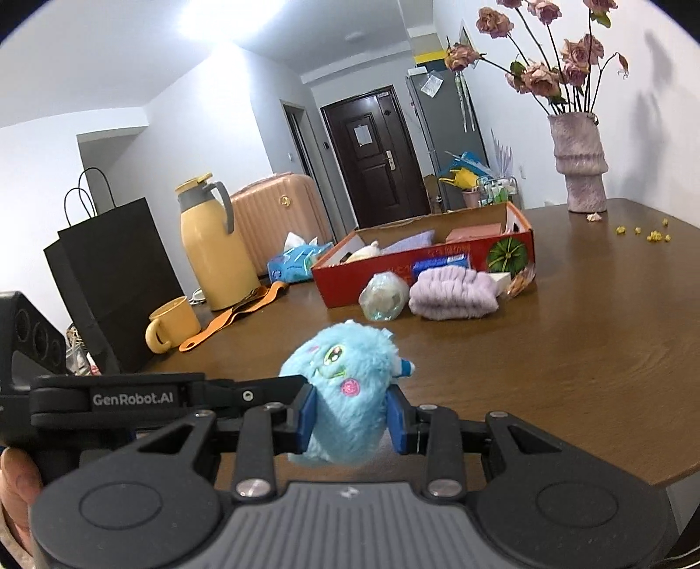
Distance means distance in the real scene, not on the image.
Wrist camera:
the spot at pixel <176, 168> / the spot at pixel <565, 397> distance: 12.4 feet
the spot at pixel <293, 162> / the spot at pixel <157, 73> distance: 6.1 feet
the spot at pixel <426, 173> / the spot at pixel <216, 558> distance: 16.5 feet
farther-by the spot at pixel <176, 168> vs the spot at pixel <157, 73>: 2.6 feet
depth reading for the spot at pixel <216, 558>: 0.1 feet
